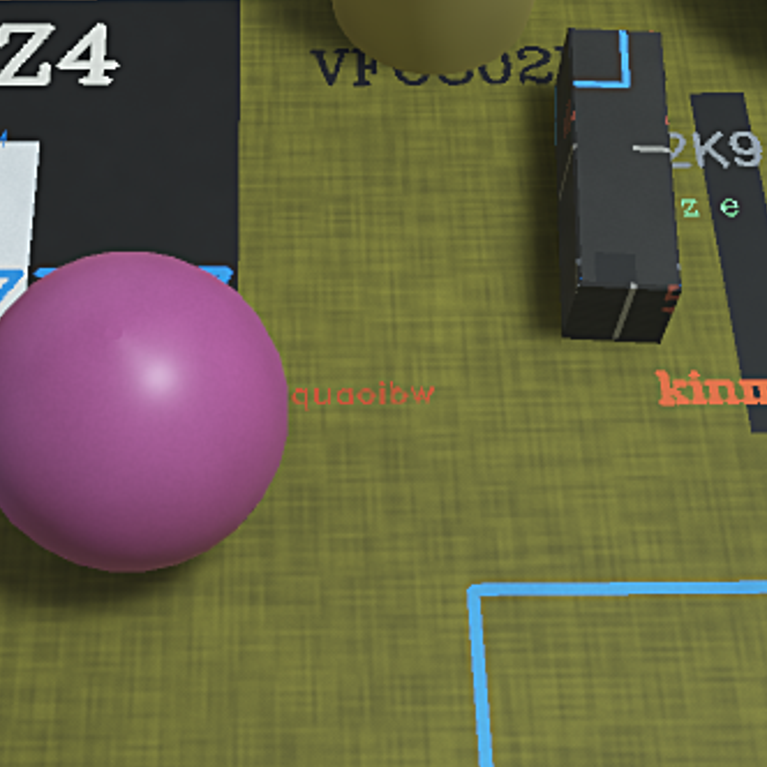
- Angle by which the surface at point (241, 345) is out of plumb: 42 degrees
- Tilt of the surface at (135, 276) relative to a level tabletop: 29 degrees
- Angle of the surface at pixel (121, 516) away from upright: 26 degrees
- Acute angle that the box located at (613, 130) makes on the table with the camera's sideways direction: 88 degrees
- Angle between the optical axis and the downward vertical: 27 degrees
